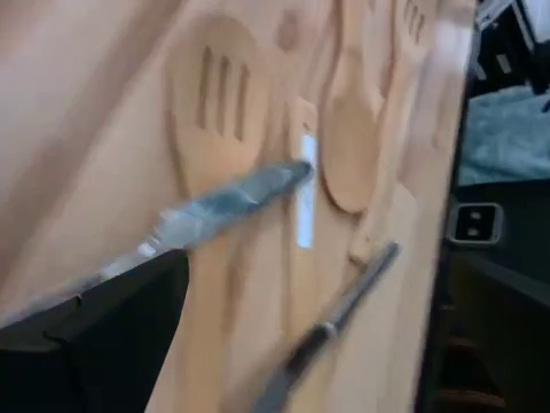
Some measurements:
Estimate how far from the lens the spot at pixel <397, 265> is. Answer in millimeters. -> about 323 mm
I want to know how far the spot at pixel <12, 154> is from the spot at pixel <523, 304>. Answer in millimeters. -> about 176 mm
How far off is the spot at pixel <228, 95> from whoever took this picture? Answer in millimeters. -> about 214 mm
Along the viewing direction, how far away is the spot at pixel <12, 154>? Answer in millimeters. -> about 147 mm
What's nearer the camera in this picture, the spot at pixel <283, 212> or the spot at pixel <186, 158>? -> the spot at pixel <186, 158>
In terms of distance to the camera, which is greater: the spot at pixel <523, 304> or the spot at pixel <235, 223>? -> the spot at pixel <235, 223>
